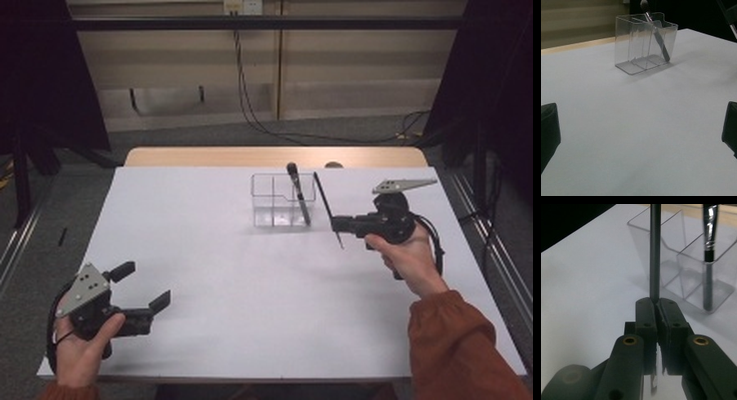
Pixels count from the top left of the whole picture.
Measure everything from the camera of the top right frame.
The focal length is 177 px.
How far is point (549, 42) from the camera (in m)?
1.438
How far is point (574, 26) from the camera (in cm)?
150.6
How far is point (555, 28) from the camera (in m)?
1.416
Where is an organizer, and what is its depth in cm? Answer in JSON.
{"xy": [634, 45], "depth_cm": 32.2}
